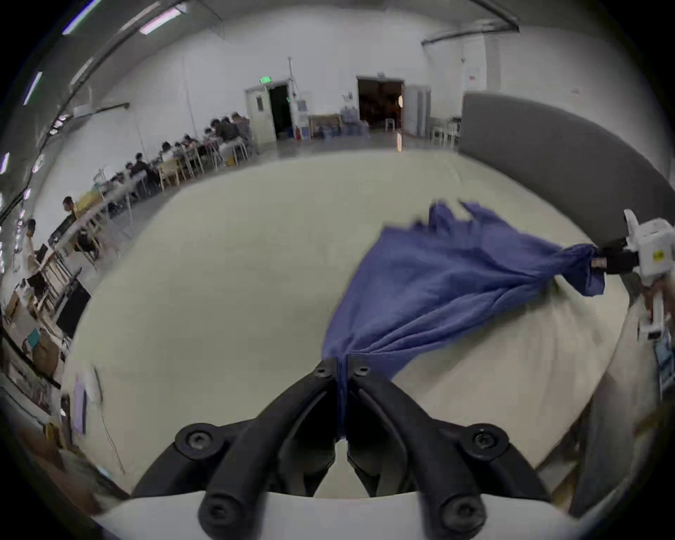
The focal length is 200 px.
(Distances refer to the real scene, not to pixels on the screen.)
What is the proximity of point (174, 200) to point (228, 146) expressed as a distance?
139.78 inches

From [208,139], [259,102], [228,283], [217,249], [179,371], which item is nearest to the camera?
[179,371]

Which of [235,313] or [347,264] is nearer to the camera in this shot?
[235,313]

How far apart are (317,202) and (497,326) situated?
1.721ft

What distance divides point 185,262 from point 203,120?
295.09 inches

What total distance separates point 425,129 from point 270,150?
4759 mm

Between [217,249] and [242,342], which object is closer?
[242,342]

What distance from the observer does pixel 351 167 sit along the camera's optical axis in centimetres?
82.4

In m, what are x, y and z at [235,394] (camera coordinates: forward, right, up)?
(0.198, -0.127, -0.155)

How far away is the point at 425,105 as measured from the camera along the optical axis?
430.2 centimetres

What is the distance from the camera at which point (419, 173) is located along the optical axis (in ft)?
2.40

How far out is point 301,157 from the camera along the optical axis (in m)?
1.09

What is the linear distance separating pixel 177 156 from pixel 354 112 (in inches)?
203.14

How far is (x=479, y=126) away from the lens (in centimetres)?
84.0

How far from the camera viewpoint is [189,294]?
0.33 metres

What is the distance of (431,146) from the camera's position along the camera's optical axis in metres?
4.07

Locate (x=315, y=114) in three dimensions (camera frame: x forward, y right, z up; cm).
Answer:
(505.9, -71.5, 493.7)

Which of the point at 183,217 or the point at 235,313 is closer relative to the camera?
the point at 235,313

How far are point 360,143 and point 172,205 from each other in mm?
4631

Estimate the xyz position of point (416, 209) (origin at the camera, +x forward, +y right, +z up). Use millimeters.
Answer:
(496, 211, 164)

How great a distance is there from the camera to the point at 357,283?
1.024ft

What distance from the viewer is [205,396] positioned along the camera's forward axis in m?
0.19

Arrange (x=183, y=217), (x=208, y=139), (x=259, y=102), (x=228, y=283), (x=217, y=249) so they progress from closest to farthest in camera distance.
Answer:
(x=228, y=283)
(x=217, y=249)
(x=183, y=217)
(x=208, y=139)
(x=259, y=102)
